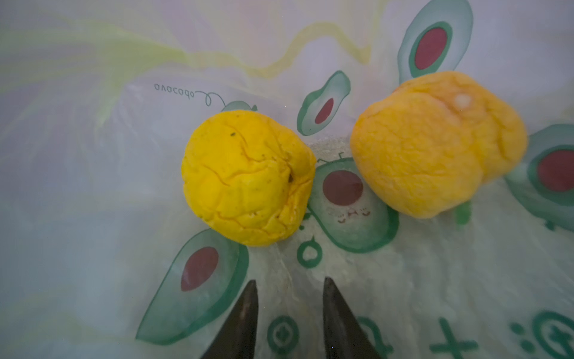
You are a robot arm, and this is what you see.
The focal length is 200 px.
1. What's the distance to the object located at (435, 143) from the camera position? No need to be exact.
8 centimetres
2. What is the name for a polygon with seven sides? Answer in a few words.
A heptagon
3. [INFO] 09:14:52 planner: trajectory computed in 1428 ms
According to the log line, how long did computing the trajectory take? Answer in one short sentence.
Computing the trajectory took 1428 ms.
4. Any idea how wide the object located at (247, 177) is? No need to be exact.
7 centimetres
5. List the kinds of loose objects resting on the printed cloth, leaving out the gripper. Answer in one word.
Lumps
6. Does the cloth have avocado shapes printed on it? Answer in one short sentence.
Yes, the cloth is printed with avocado shapes.
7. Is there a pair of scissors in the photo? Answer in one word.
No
